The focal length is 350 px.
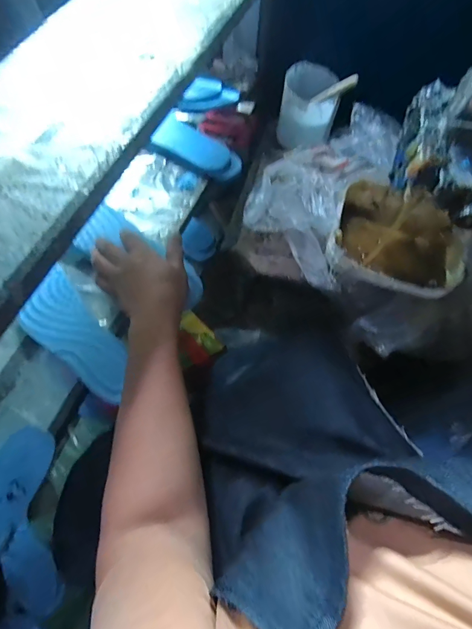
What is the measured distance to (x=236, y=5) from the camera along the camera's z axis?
1.470 ft

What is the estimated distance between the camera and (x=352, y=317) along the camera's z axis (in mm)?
506

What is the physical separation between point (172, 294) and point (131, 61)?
0.304 m

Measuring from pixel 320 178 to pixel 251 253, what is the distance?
0.147m

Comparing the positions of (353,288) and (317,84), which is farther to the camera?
(317,84)

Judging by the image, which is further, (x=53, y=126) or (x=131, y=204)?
(x=131, y=204)

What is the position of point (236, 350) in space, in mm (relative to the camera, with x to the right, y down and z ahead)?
(2, 62, 605)

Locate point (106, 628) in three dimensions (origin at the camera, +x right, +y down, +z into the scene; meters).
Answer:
(-0.087, 0.211, 0.235)

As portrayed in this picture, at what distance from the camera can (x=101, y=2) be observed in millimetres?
458

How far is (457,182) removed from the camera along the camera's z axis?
1.019 feet

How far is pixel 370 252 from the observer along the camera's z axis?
0.494m

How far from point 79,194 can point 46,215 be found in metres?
0.034

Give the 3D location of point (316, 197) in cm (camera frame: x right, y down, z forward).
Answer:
(10.9, -15.9, 47.5)

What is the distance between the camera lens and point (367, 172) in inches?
20.27

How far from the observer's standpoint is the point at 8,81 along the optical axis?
1.253 ft

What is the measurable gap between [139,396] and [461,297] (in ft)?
1.363

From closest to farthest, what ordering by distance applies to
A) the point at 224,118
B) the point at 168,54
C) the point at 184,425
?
the point at 184,425 < the point at 168,54 < the point at 224,118

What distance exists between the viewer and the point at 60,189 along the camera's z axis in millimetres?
324

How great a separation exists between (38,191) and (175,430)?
26.3 centimetres

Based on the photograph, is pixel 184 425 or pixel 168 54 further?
pixel 168 54

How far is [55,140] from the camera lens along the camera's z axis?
13.92 inches

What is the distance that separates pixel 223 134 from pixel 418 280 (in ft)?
1.373

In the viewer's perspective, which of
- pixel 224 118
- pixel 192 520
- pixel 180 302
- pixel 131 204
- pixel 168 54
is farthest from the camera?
pixel 224 118
